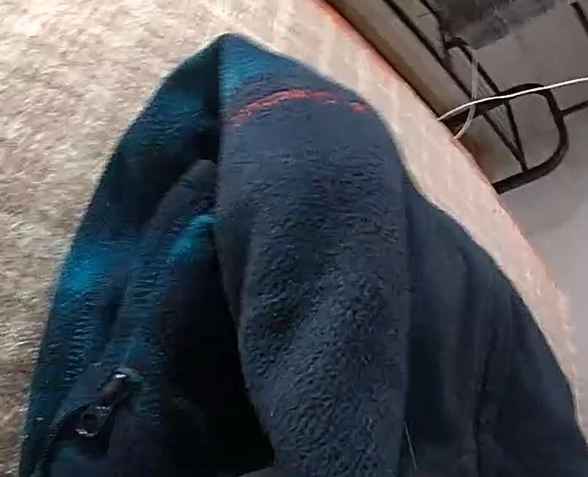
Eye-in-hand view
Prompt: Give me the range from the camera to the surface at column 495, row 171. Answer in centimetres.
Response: Roughly 166.9 centimetres from the viewpoint.

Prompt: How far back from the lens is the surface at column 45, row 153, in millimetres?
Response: It's roughly 174 millimetres from the lens.

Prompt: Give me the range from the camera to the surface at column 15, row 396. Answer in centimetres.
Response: I'd estimate 13.4 centimetres.

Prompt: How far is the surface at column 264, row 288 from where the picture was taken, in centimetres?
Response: I'd say 11.5 centimetres.

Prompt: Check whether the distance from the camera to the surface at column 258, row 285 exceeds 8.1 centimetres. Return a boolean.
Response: true

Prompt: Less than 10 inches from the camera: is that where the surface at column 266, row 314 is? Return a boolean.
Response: true

